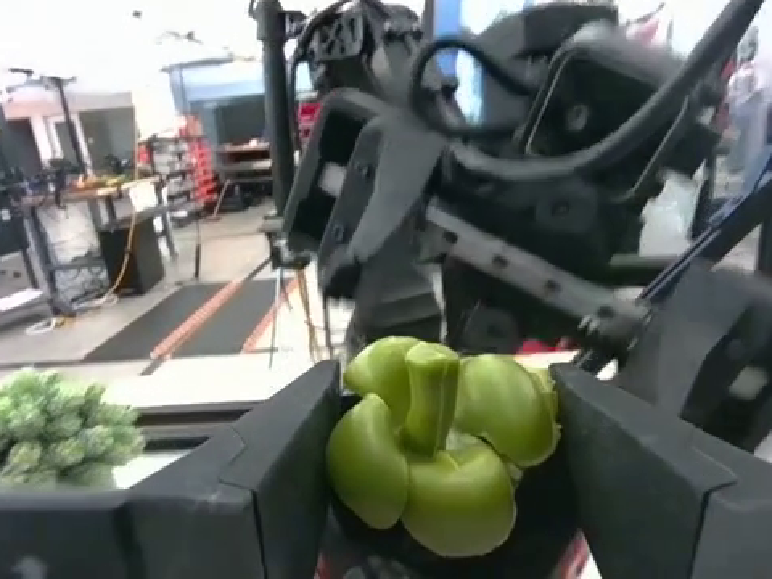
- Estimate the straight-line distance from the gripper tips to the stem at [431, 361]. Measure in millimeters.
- 19 mm
